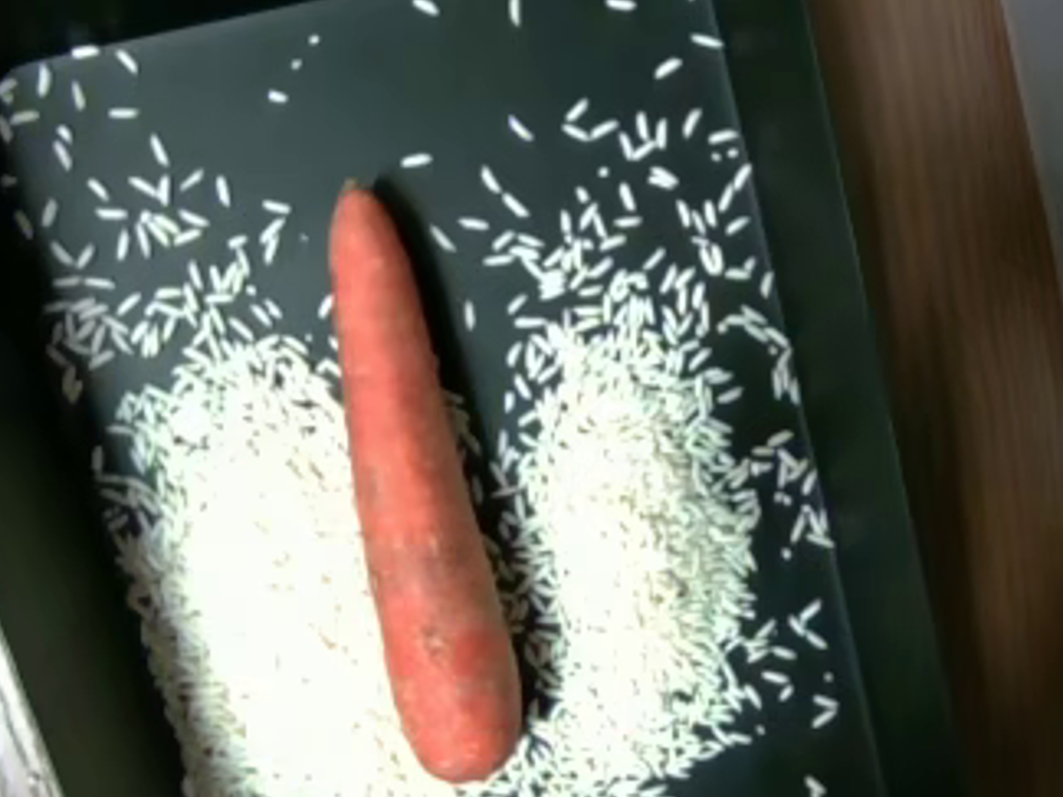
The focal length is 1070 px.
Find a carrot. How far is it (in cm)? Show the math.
Location: (428, 565)
Edge pixels: (346, 192), (476, 778)
Apparent span = √((476 - 346)² + (778 - 192)²) = 600 px
Actual span ≈ 13.7 cm
Distance = focal length · actual span / apparent span = 1070 · 13.7 / 600 = 24.4 cm
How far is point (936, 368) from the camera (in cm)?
26.7
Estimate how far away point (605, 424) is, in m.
0.258
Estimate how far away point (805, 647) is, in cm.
27.4
